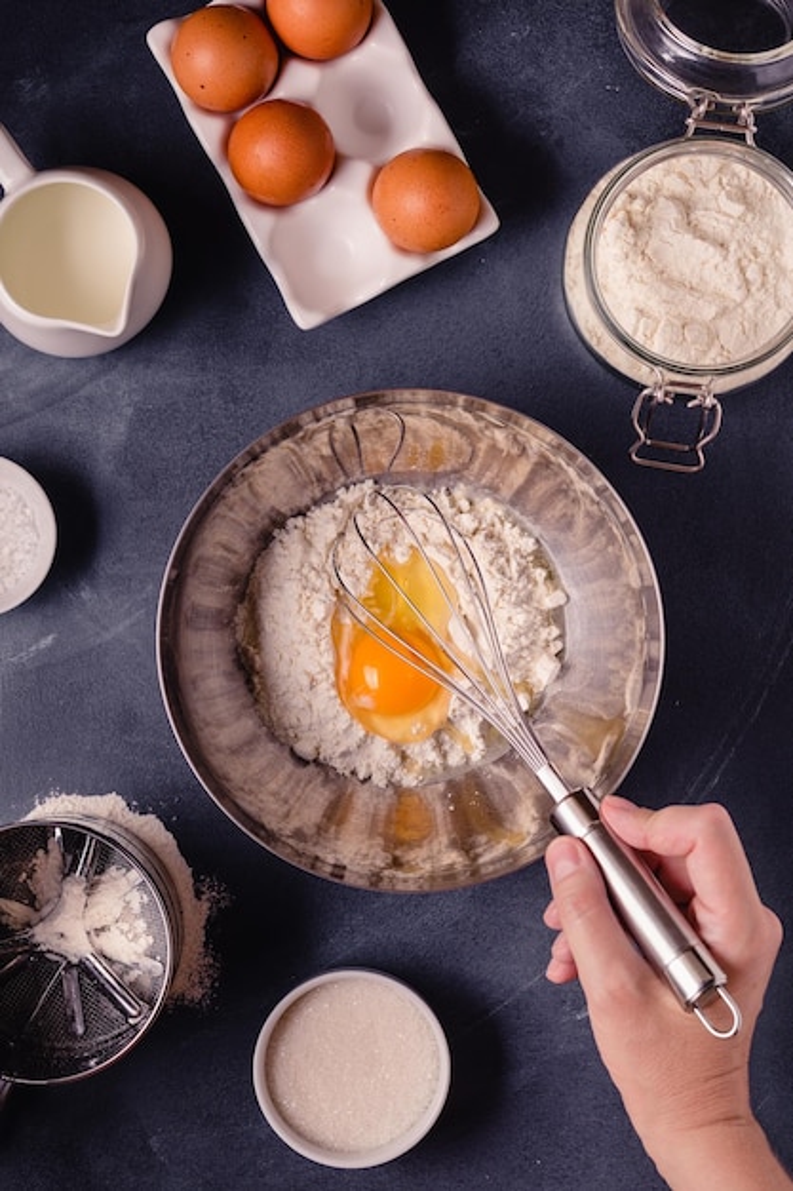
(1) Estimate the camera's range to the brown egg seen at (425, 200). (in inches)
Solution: 31.3 inches
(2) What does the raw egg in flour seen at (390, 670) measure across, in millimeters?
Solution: 47 millimeters
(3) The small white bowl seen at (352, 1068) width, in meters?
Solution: 0.085 meters
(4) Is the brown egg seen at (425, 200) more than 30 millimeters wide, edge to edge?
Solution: yes
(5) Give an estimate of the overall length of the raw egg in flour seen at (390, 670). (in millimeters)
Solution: 81 millimeters
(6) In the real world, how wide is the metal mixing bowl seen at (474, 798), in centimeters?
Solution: 20.7 centimeters
